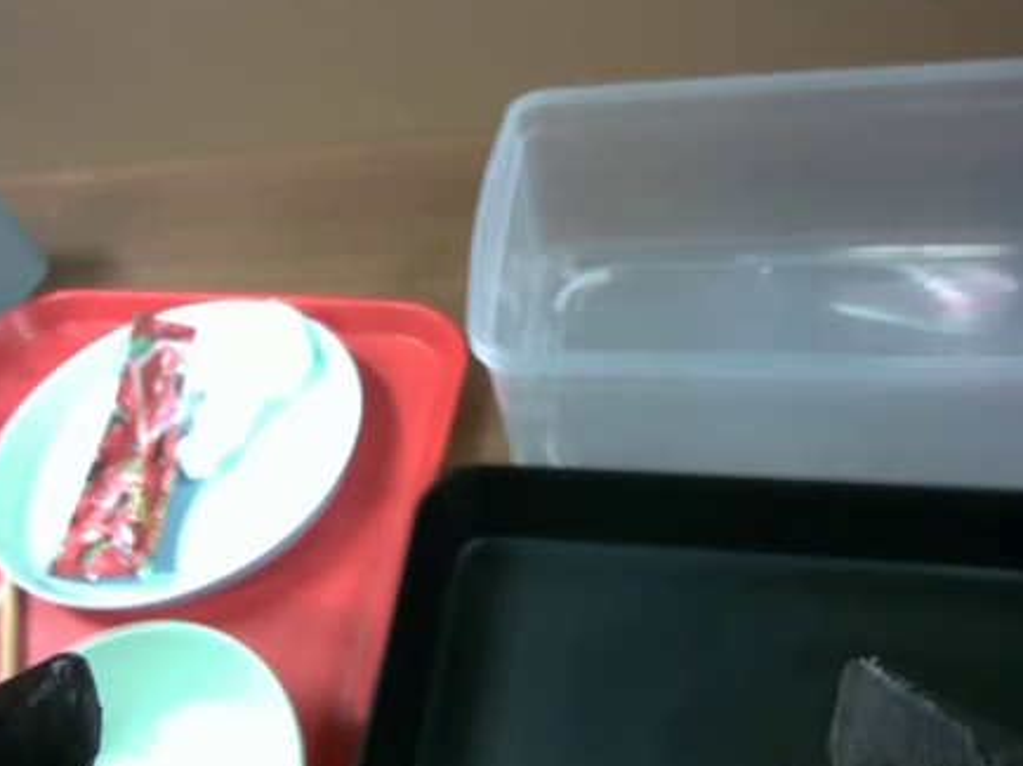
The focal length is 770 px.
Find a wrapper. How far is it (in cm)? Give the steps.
Position in the image: (123, 453)
Opposite edges: (96, 581), (182, 327)
Apparent size = sqrt((182 - 96)^2 + (581 - 327)^2) = 268 px
Real size ≈ 13.3 cm
Depth = focal length * real size / apparent size = 770 * 13.3 / 268 = 38.2 cm
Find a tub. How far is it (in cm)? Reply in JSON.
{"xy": [849, 274], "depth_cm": 40.3}
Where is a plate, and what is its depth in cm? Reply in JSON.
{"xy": [295, 451], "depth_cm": 36.9}
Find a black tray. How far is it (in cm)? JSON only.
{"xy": [708, 628], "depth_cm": 29.0}
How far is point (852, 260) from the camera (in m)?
0.408
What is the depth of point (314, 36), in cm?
52.3
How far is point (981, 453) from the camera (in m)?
0.266
